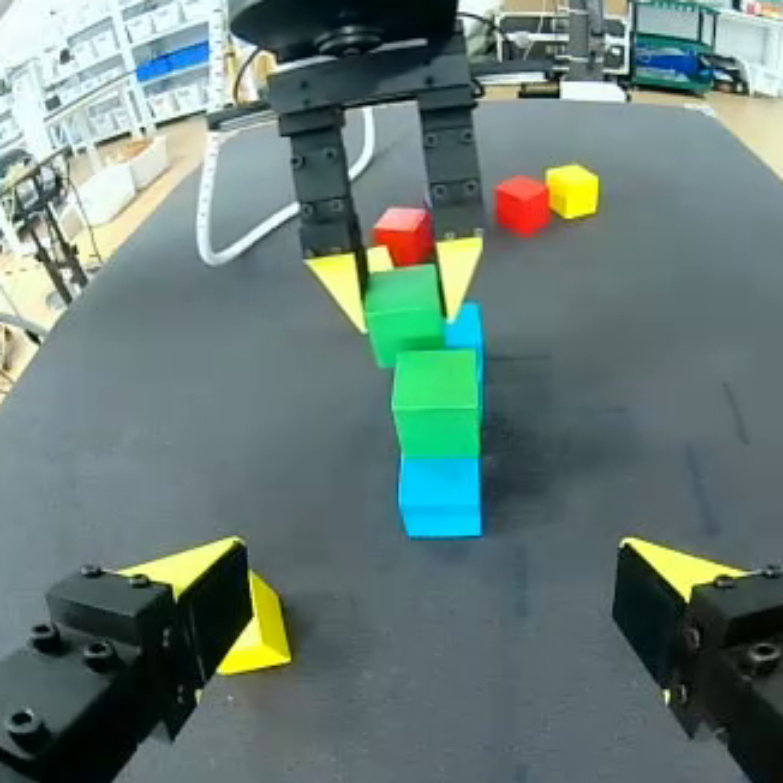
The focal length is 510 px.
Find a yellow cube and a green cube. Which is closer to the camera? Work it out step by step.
Yellow cube: at (570, 183), depth ≈ 35.3 cm
Green cube: at (438, 404), depth ≈ 17.4 cm
Comparison: 17.4 < 35.3
Answer: green cube
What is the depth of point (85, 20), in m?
2.847
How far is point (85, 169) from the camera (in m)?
3.038
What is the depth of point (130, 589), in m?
0.065
